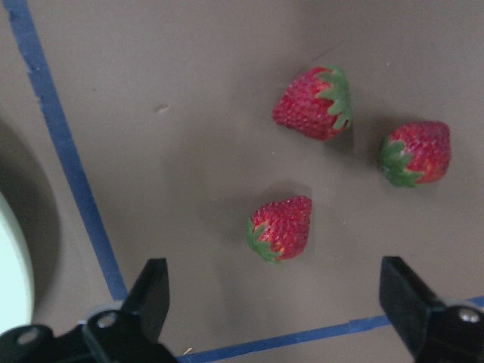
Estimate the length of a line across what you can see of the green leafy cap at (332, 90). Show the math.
Real size: about 2.7 cm
Edges: (330, 66), (337, 129)
Size in the image = sqrt((337 - 330)^2 + (129 - 66)^2) = 63 px
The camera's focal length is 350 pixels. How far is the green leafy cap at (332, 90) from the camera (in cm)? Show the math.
Depth = focal length * real size / size in the image = 350 * 2.7 / 63 = 15.0 cm
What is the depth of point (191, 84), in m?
0.17
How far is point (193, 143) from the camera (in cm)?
17.7
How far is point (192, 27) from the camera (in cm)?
15.7
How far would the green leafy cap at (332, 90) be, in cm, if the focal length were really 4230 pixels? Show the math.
Depth = focal length * real size / size in the image = 4230 * 2.7 / 63 = 181.3 cm
